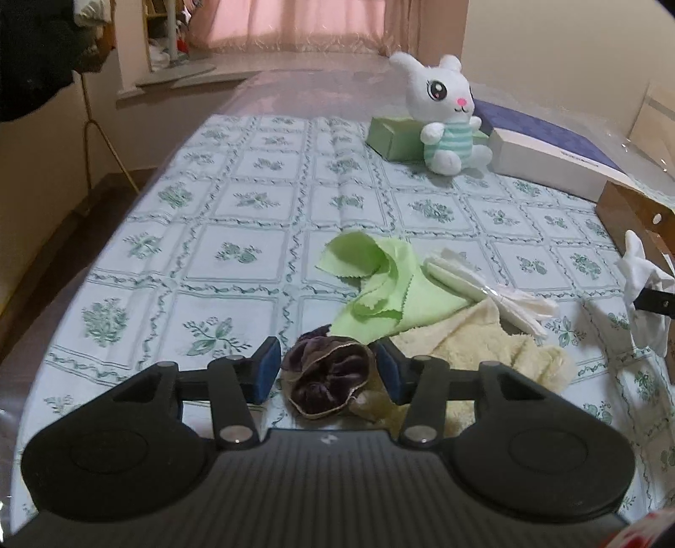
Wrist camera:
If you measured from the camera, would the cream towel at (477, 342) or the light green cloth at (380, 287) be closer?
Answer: the cream towel
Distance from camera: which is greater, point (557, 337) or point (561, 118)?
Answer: point (561, 118)
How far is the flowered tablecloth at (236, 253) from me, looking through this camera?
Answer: about 26.9 cm
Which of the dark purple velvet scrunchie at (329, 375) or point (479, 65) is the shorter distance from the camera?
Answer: the dark purple velvet scrunchie at (329, 375)
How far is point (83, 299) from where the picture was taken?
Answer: about 21.1 cm
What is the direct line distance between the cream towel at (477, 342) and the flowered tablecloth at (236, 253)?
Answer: about 20.5 cm
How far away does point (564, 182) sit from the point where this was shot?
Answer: about 41.1 cm
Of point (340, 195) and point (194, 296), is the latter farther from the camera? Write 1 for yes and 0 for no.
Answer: 0
